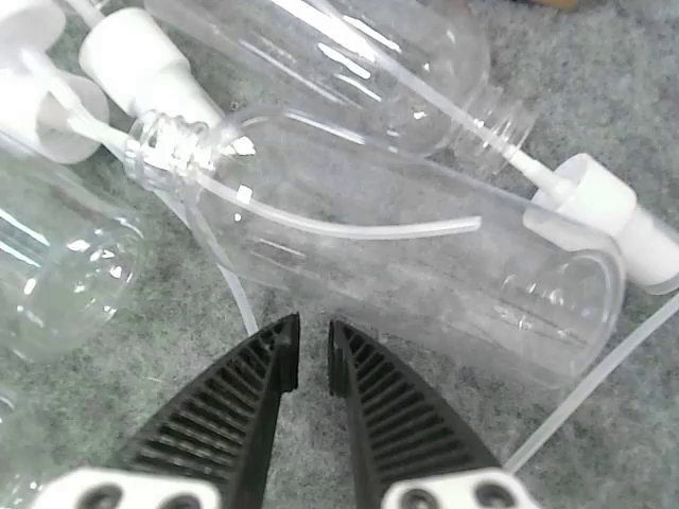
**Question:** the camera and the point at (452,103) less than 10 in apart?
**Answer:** Yes.

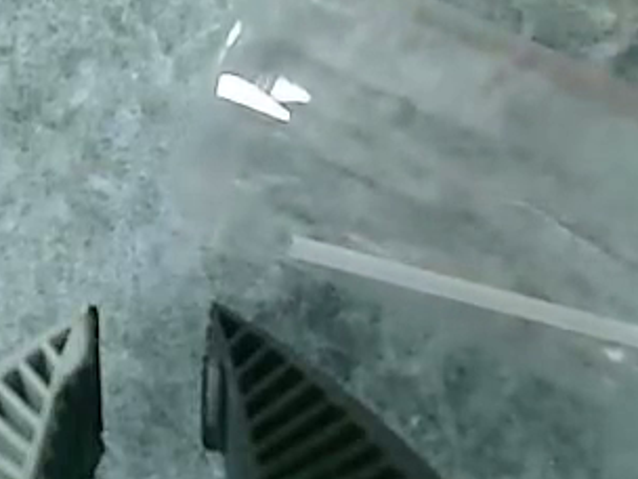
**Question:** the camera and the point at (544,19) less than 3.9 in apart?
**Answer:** No.

